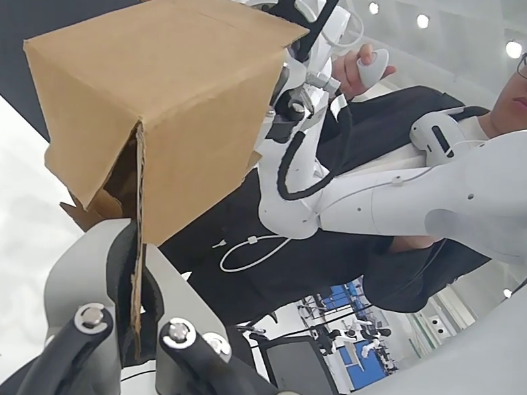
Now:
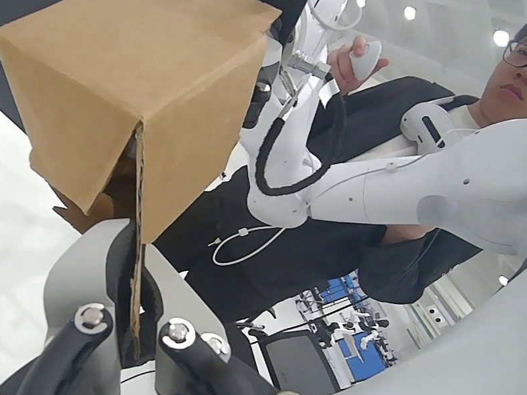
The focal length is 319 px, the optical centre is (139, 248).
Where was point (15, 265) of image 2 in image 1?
[21, 259]
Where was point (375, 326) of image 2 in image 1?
[377, 335]
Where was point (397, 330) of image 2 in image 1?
[398, 339]
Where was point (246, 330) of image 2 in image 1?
[247, 334]
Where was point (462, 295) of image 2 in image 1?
[465, 306]
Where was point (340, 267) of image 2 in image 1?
[344, 273]
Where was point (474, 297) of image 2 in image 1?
[477, 308]
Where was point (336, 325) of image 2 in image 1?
[338, 332]
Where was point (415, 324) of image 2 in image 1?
[417, 333]
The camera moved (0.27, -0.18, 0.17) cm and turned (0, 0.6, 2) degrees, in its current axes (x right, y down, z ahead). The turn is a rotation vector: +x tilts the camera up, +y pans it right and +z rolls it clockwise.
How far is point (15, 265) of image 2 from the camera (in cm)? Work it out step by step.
Same point in image 1: (21, 259)
Lens distortion: small
With the camera's turn undone = (21, 259) rotated by (0, -0.6, -2) degrees = (18, 263)
Parallax in x = 18 - 15 = 3 px, too small to triangulate
Depth by eye: about 42.1 cm
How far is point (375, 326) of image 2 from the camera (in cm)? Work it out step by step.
Same point in image 1: (377, 335)
Lens distortion: too large to triangulate
Depth by eye: about 554.3 cm
